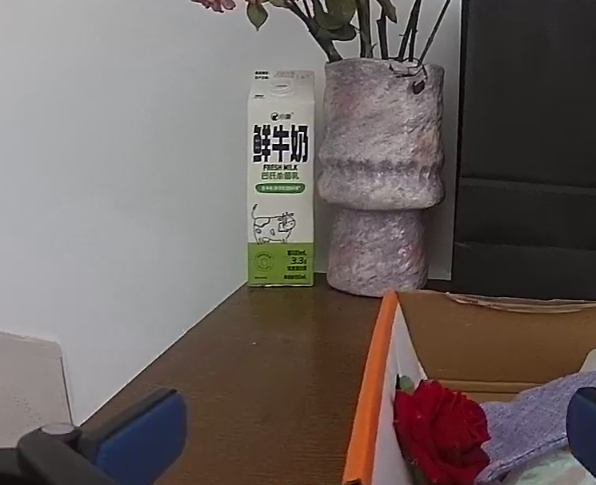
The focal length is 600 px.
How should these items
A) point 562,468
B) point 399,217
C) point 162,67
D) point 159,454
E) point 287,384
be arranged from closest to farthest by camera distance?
point 159,454, point 562,468, point 287,384, point 399,217, point 162,67

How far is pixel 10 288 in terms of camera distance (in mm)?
891

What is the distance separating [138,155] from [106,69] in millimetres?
131

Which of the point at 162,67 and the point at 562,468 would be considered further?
the point at 162,67

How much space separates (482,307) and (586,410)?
10.58 inches

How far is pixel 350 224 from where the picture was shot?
0.618m

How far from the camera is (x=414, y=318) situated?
39.1 cm

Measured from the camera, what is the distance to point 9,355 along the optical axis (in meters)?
0.916

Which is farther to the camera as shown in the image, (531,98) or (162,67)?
(162,67)

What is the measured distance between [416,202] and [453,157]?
0.273ft

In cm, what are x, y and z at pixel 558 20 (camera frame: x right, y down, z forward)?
(25.5, -22.5, 52.8)

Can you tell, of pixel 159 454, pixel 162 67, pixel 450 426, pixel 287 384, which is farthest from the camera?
pixel 162 67

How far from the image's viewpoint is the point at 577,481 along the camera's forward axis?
182 millimetres

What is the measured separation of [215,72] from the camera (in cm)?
73.4

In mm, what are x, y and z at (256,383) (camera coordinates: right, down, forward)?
(-31, 101, 420)

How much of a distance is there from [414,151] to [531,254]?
0.156m

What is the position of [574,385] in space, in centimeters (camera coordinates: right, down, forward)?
(14.1, 7.4, 27.9)

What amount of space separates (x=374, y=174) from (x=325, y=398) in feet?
0.847

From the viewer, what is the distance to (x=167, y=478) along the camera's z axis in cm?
30.2

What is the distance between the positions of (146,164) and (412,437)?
617 millimetres

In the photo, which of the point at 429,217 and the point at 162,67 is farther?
the point at 162,67

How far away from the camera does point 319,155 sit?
0.628 metres

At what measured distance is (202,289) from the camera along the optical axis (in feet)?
2.609
